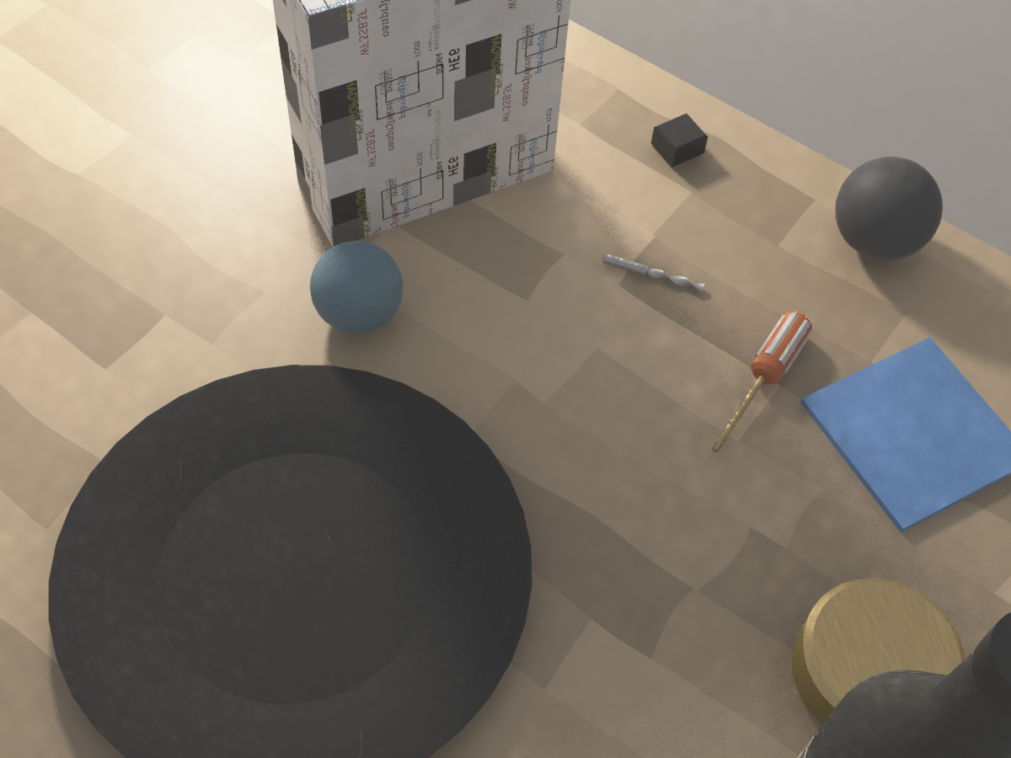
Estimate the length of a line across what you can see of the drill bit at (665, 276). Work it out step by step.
True size ≈ 6.7 cm
Endpoints: (603, 257), (702, 287)
Apparent size = √((702 − 603)² + (287 − 257)²) = 103 px
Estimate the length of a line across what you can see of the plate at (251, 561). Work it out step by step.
True size ≈ 26.0 cm
Endpoints: (52, 561), (531, 561)
Apparent size = 531 − 52 = 479 px
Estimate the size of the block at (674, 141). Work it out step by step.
True size ≈ 3.2 cm
Endpoints: (657, 149), (701, 130)
Apparent size = √((701 − 657)² + (149 − 130)²) = 48 px
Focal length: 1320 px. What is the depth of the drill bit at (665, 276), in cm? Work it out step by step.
Depth = focal length × true size / apparent size = 1320 × 6.7 / 103 = 85.9 cm
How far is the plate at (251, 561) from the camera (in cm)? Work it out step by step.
Depth = focal length × true size / apparent size = 1320 × 26.0 / 479 = 71.6 cm
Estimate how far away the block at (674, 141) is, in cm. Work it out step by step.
Depth = focal length × true size / apparent size = 1320 × 3.2 / 48 = 88.0 cm
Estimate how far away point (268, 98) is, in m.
0.927
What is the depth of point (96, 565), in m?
0.716
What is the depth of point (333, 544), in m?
0.737
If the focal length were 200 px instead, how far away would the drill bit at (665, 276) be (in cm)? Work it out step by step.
Depth = focal length × true size / apparent size = 200 × 6.7 / 103 = 13.0 cm
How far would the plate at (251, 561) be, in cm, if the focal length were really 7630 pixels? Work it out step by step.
Depth = focal length × true size / apparent size = 7630 × 26.0 / 479 = 414.2 cm
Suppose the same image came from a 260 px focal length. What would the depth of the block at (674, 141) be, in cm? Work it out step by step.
Depth = focal length × true size / apparent size = 260 × 3.2 / 48 = 17.3 cm
